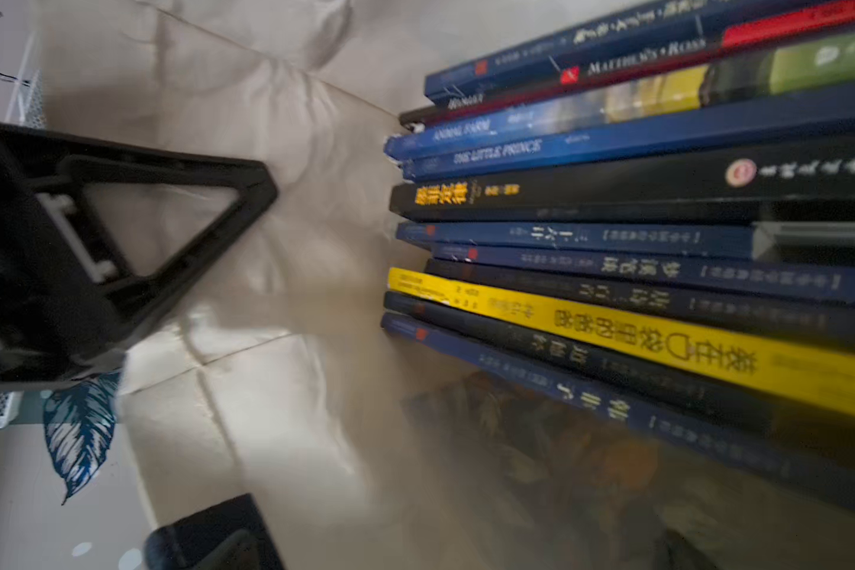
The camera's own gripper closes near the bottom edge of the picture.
Q: How far laterally do the gripper fingers have to travel to be aligned with the books seen at (662, 245)? Answer in cm. Tell me briefly.
A: It comes to 6.4 cm right.
Q: What advance is still needed to bring the fingertips level with the books seen at (662, 245)? Answer in cm. Tell me briefly.
A: Roughly 6.1 cm.
